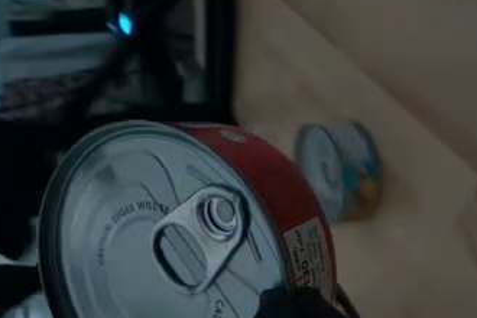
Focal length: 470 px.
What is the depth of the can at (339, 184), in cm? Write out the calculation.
True span ≈ 7.1 cm
Edge pixels: (337, 128), (341, 222)
Span in pixels = √((341 - 337)² + (222 - 128)²) = 94 px
Distance = focal length × true span / span in pixels = 470 × 7.1 / 94 = 35.5 cm
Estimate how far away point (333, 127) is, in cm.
35.8
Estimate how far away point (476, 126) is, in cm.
25.5
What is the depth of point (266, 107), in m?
0.540
